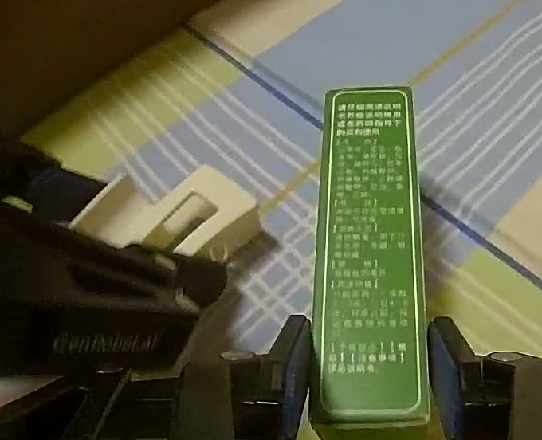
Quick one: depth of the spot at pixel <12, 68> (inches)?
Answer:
Depth: 10.5 in.
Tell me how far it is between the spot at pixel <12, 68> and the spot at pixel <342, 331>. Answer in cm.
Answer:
It comes to 22.1 cm.
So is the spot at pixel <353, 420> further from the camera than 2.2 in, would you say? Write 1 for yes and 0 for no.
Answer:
1
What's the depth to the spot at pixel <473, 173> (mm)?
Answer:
The camera is 231 mm from the spot at pixel <473, 173>.
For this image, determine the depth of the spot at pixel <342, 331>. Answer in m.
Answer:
Its depth is about 0.129 m.
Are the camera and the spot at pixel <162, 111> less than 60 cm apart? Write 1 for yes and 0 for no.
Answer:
1
